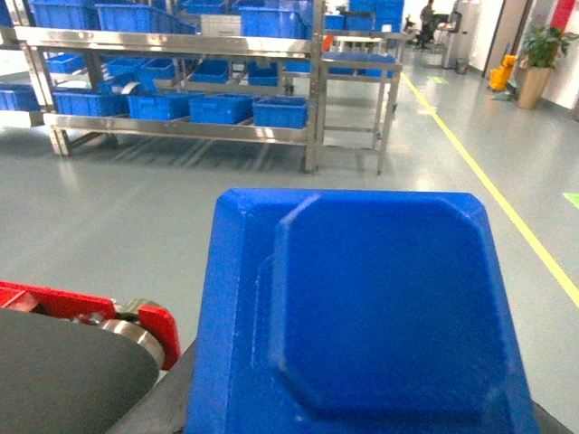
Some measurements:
Please report the distance between the lens and the spot at (115, 338). Give it in centimeters. about 36.4 centimetres
how far is the spot at (24, 375) from the spot at (114, 15) in real life
Give it in centimeters. about 252.0 centimetres
In terms of depth, which comes first from the camera: the spot at (24, 392) or the spot at (400, 198)? the spot at (400, 198)
What's the camera's distance to the spot at (114, 15) in centimeters? about 220.7 centimetres
What is the direct line distance between the spot at (24, 392) and the spot at (269, 283) in centimeters? about 35.4 centimetres
Depth-wise, the spot at (32, 294) or the spot at (269, 283): which comes first? the spot at (269, 283)
camera to the spot at (24, 375) distance pls
Give it in centimeters. about 31.7 centimetres
